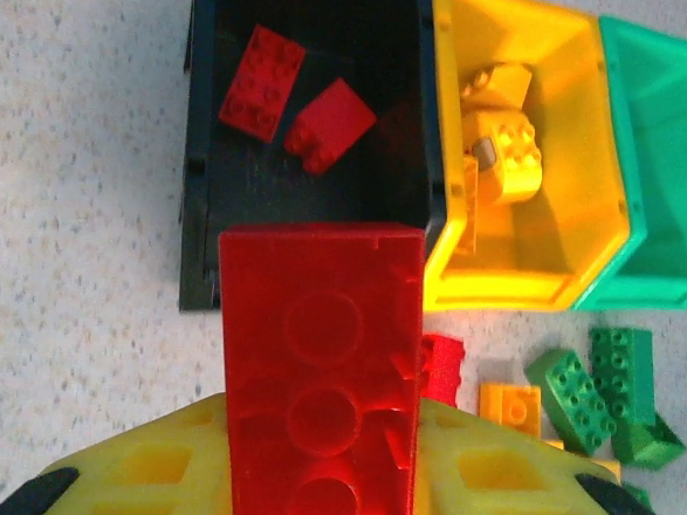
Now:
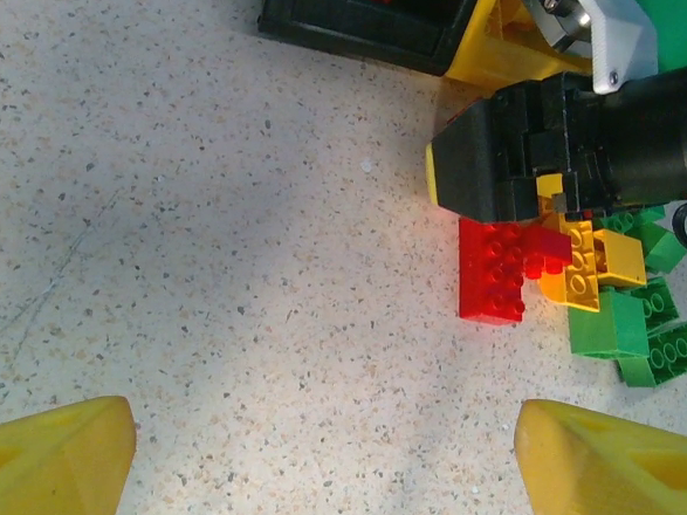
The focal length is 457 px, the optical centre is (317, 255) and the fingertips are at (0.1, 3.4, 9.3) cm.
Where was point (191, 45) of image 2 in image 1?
[114, 313]
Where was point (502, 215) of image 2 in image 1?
out of view
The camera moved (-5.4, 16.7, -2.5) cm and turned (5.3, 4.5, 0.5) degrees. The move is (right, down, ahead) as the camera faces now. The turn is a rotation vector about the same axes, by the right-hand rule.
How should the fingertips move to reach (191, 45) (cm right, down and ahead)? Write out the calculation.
Same point in image 1: (114, 313)
Lens distortion: small
Corrected for the turn = (114, 313) rotated by (-5.3, -4.5, -0.5) degrees = (66, 362)
Disparity in y = 362 − 45 = 317 px
Pixels from centre = 362 − 255 = 107 px
Depth = (focal length × move down − pixels from centre × move ahead) / disparity = (457 × 16.7 − 107 × (-2.5)) / 317 = (7631.9 − (-267.5)) / 317 = 7899.4 / 317 = 24.9 cm
Right of the camera ≈ -6.9 cm
Down from the camera ≈ -11.6 cm
Offset = (right, down, depth) − fingertips = (-6.9, -11.6, 24.9) − (0.1, 3.4, 9.3) = (-7.0, -15.0, 15.6) cm
Between the fingers? no
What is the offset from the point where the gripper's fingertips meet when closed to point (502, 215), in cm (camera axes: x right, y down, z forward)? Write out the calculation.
Same point in image 1: out of view, so can't triangulate
Estimated depth ≈ 22.0 cm
Right of the camera = (x − centre x) × depth / focal length = (502 − 317) × 22.0 / 457 = 8.9 cm
Down from the camera = (y − centre y) × depth / focal length = (215 − 255) × 22.0 / 457 = -1.9 cm
Offset = (right, down, depth) − fingertips = (8.9, -1.9, 22.0) − (0.1, 3.4, 9.3) = (8.8, -5.3, 12.7) cm
Between the fingers? no
